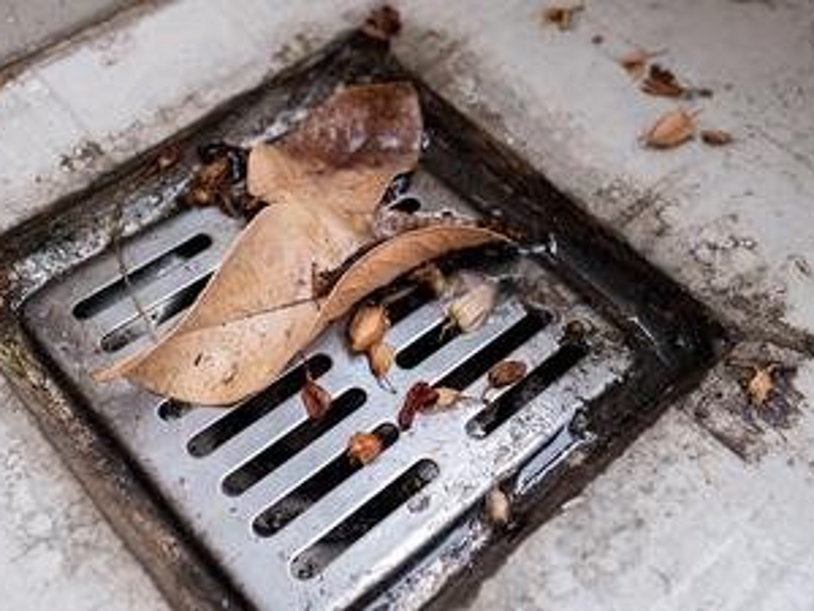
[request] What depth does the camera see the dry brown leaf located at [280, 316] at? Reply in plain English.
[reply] Roughly 22.4 cm.
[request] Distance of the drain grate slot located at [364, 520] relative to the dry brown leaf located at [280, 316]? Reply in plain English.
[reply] Roughly 5.2 cm in a straight line.
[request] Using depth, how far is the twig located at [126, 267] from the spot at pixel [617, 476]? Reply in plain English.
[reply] Close to 13.7 cm.
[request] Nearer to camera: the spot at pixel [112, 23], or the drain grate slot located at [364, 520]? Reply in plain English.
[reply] Pretty sure it's the drain grate slot located at [364, 520].
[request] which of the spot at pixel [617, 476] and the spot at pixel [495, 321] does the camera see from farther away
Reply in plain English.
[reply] The more distant is the spot at pixel [495, 321].
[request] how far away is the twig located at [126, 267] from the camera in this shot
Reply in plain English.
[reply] The twig located at [126, 267] sits about 25.0 cm away.
